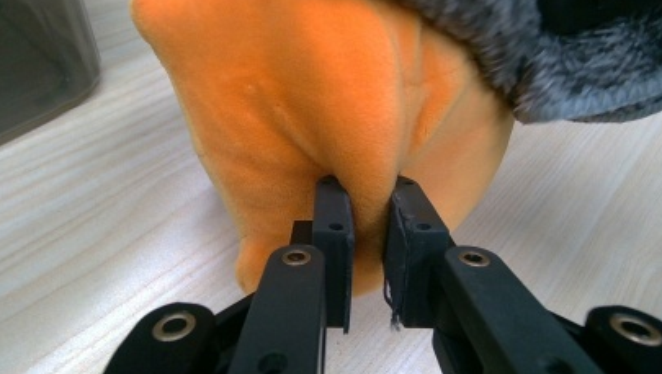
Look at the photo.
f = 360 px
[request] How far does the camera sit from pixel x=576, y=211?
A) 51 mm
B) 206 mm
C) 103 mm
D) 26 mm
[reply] B
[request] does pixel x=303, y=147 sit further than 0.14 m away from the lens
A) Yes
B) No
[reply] B
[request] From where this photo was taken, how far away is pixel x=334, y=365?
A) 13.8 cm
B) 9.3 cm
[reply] A
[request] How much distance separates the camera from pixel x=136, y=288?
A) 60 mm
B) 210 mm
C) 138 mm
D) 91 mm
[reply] C
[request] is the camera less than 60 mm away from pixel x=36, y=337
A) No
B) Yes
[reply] A
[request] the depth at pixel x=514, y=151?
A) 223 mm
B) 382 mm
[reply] A
